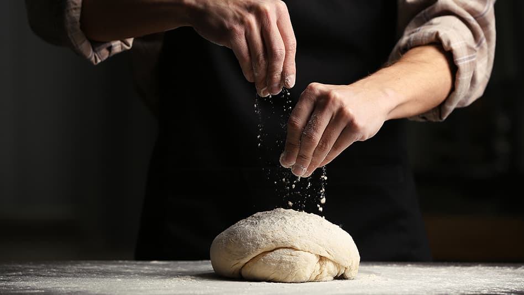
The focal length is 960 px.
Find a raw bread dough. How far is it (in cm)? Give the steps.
Position in the image: (284, 249)
Opposite edges: (211, 247), (357, 250)
Apparent size = sqrt((357 - 211)^2 + (250 - 247)^2) = 146 px
Actual size ≈ 20.0 cm
Distance from the camera = focal length * actual size / apparent size = 960 * 20.0 / 146 = 131.5 cm
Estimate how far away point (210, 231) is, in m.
1.581
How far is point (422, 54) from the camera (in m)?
1.500
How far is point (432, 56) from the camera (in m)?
1.499
